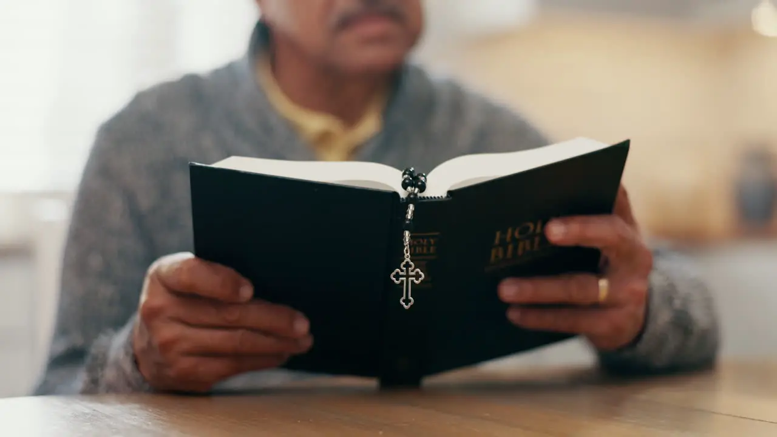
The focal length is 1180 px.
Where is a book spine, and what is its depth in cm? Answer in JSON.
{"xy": [400, 321], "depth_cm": 82.6}
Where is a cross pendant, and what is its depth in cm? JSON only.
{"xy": [407, 281], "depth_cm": 79.5}
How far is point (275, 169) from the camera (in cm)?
77.0
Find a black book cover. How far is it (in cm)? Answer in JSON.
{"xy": [366, 247], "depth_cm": 78.5}
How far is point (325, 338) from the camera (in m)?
0.84
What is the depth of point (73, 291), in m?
1.01
